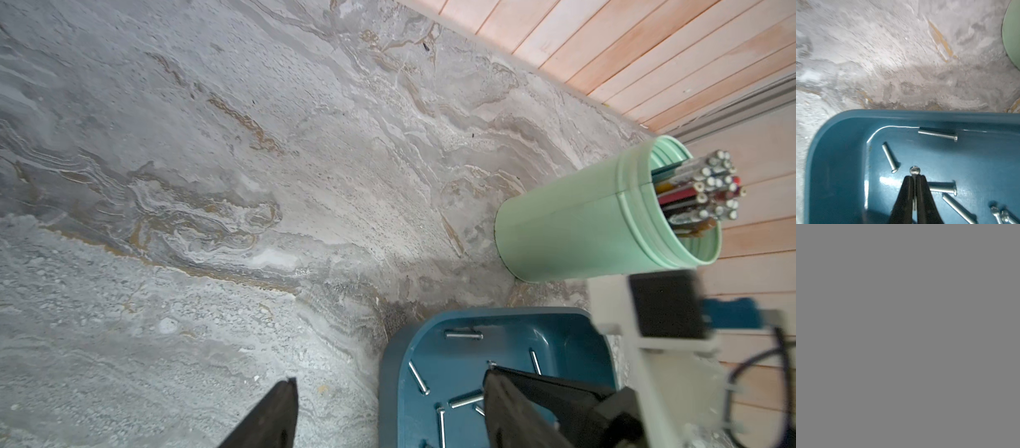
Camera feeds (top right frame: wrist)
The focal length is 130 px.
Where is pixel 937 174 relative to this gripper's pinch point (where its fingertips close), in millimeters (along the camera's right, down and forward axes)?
(27, 17, 47)

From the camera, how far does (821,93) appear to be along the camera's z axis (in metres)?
0.191

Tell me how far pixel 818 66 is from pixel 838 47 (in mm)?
42

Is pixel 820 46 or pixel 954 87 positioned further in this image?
pixel 820 46

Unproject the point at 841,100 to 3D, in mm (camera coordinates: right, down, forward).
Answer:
(-92, -14, 182)

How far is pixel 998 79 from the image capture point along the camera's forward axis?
0.126 meters

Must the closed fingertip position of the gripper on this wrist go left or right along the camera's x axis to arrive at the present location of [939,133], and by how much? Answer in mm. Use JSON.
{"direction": "right", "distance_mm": 29}

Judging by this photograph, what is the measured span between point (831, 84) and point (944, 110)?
16.1 cm

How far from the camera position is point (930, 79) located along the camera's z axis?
0.147 m

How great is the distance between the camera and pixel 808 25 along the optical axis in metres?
0.196

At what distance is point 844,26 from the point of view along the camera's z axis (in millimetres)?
178

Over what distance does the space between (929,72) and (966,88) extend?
4.7 cm

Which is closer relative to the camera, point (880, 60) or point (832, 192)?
point (832, 192)

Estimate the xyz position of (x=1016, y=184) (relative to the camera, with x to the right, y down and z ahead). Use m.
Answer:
(0.112, 0.069, 0.121)

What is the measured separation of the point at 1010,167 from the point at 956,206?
0.070 metres

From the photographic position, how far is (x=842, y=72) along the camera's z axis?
180 millimetres

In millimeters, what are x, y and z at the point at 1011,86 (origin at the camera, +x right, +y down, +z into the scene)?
(109, -25, 123)

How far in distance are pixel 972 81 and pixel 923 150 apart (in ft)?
0.302

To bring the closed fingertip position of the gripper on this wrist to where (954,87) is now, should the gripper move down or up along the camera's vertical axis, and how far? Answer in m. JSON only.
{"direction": "up", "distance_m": 0.076}

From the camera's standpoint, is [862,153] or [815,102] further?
[815,102]

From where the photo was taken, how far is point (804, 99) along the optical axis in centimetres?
19.9

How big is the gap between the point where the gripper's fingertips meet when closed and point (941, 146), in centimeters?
5.7

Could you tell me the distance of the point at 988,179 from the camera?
0.128 meters

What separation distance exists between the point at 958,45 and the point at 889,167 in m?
0.158

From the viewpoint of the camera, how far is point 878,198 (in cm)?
16.2
